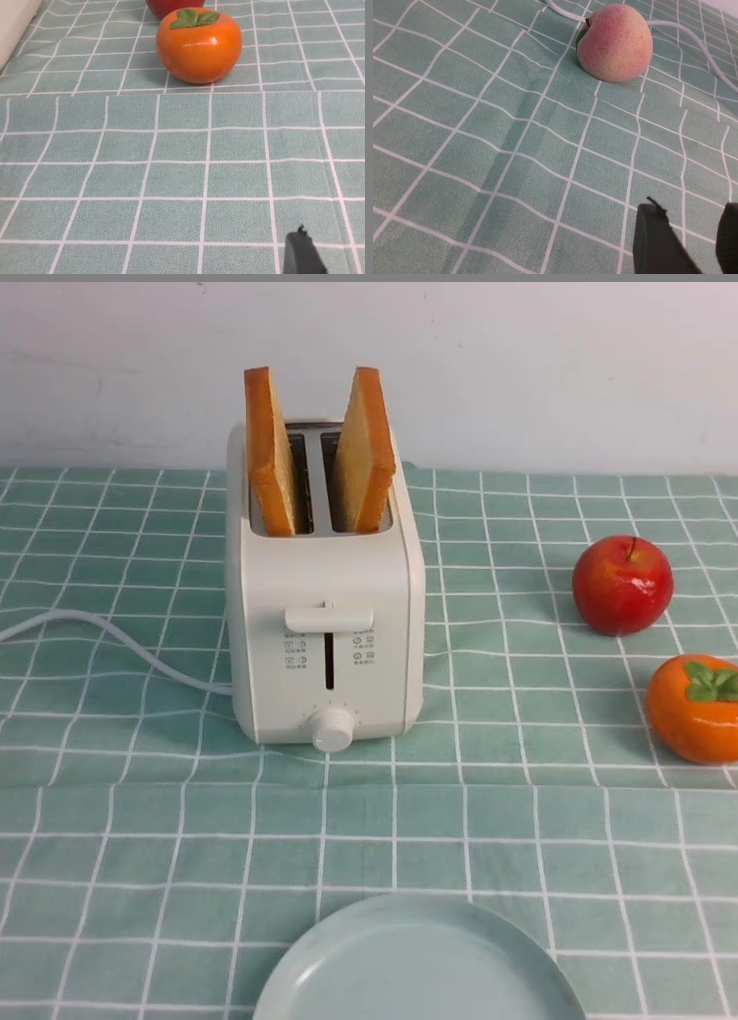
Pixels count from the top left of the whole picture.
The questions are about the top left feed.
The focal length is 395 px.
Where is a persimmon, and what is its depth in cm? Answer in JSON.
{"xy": [198, 46], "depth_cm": 36.2}
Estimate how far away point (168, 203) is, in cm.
29.0
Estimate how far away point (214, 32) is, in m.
0.365
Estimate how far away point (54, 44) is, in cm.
49.9
